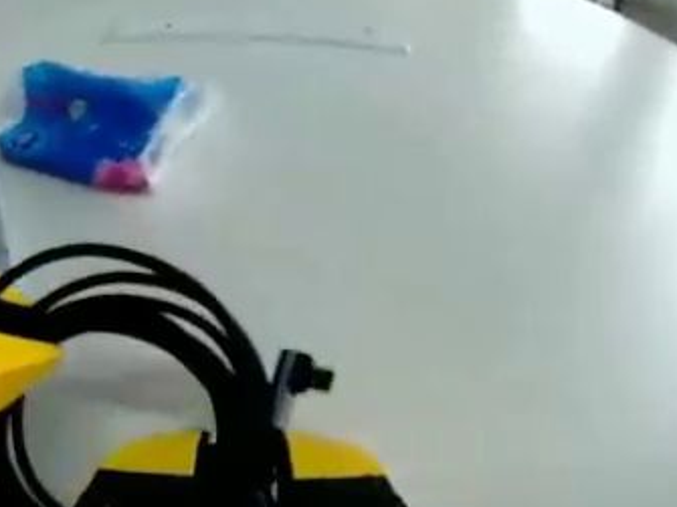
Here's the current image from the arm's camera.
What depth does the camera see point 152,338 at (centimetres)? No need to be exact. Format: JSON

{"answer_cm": 13}

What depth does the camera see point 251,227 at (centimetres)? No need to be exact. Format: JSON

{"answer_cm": 21}

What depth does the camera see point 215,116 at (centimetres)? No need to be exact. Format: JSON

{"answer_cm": 26}

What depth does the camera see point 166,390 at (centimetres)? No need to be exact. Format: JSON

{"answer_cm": 15}

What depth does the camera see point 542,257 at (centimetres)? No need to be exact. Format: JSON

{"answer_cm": 22}

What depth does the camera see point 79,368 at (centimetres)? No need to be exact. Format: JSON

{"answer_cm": 15}

